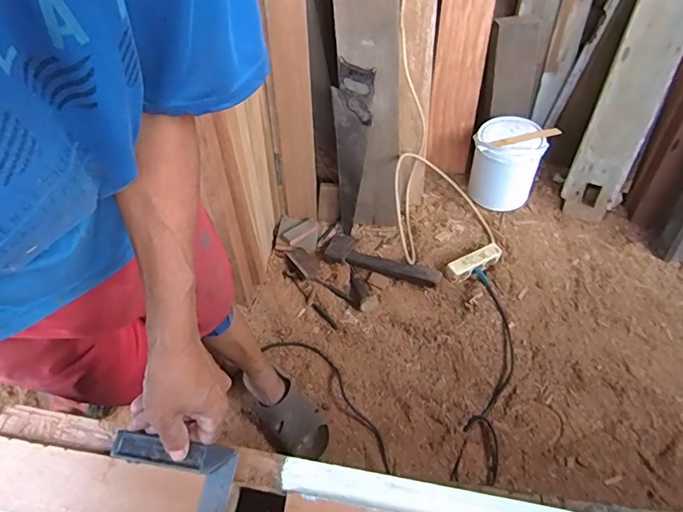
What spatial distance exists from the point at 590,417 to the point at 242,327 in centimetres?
82.5

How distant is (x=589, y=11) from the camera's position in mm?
1310

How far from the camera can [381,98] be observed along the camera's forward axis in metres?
1.11

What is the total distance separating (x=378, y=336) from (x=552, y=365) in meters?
0.42

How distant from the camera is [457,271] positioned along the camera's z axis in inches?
46.84

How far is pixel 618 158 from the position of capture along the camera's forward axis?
3.992 feet

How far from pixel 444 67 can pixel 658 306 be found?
0.82 metres

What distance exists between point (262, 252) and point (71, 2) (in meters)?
1.02

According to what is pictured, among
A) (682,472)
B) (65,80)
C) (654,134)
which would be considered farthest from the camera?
(654,134)

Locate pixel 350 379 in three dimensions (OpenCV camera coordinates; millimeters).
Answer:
(21, 302, 1131)

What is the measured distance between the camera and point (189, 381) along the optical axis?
424mm

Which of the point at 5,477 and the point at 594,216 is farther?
the point at 594,216

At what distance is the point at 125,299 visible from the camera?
0.55 metres

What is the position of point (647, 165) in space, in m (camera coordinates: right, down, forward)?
(0.817, -0.242, 1.252)

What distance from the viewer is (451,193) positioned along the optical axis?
1370 mm

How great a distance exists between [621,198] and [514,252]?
0.34m

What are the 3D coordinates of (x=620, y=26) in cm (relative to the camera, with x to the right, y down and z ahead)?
(69.0, -56.9, 116.0)

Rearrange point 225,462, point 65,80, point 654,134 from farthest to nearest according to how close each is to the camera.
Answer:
point 654,134 → point 225,462 → point 65,80

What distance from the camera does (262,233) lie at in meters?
1.20

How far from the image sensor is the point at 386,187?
1.20 metres

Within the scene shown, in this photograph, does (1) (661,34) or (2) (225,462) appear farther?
(1) (661,34)

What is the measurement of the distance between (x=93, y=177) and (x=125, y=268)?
0.24 m

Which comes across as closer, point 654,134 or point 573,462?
point 573,462
